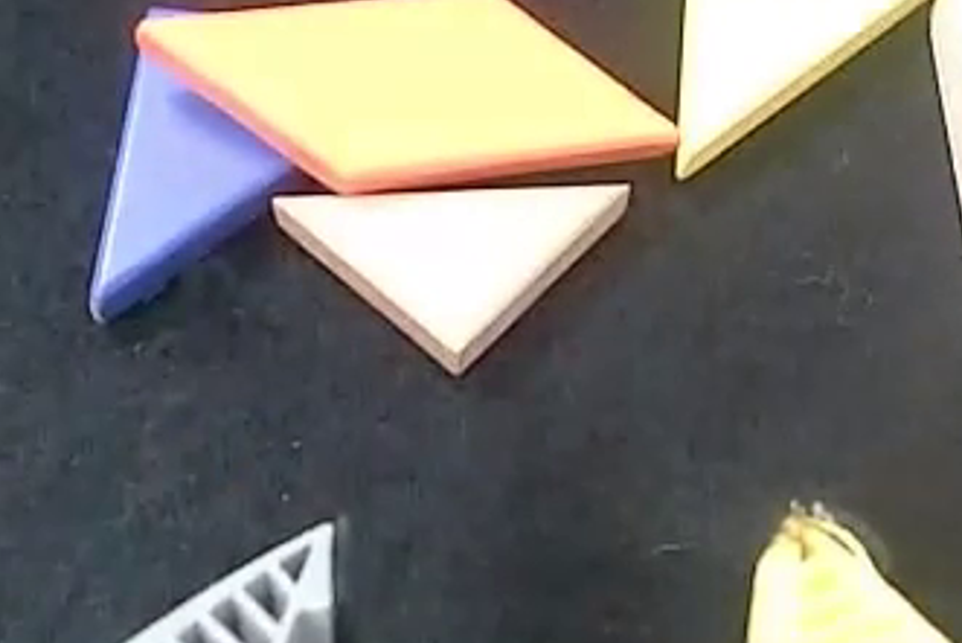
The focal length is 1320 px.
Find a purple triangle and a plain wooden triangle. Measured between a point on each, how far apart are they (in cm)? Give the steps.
Purple triangle: at (167, 184), depth ≈ 17.9 cm
Plain wooden triangle: at (449, 257), depth ≈ 17.5 cm
Difference across the image ≈ 3.9 cm
Depth difference = 17.9 − 17.5 = 0.4 cm
Distance = √(difference across the image² + depth difference²) = √(3.9² + 0.4²) = 3.9 cm
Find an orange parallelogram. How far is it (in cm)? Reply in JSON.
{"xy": [399, 88], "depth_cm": 17.7}
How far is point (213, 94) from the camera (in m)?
0.176
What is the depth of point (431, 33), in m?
0.180
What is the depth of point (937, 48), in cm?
19.0
